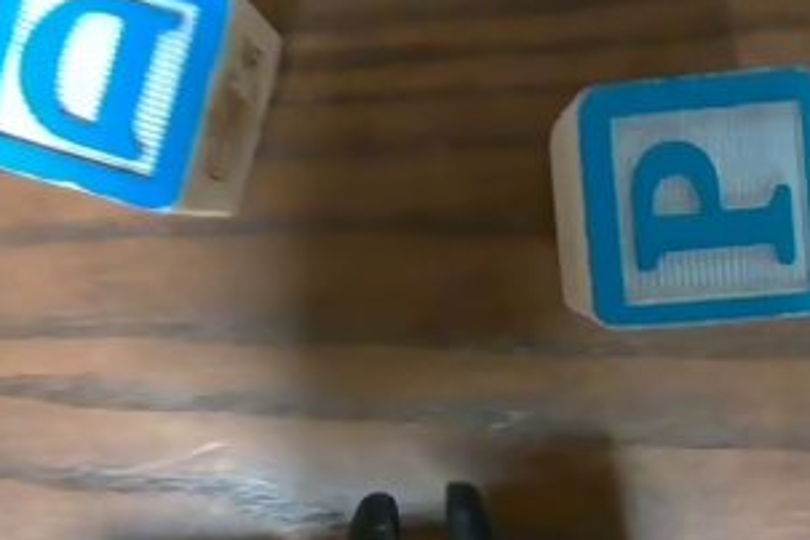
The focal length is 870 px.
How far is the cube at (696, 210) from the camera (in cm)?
10.4
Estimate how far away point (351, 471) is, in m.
0.14
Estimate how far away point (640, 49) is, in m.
0.13
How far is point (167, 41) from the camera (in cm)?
10.8
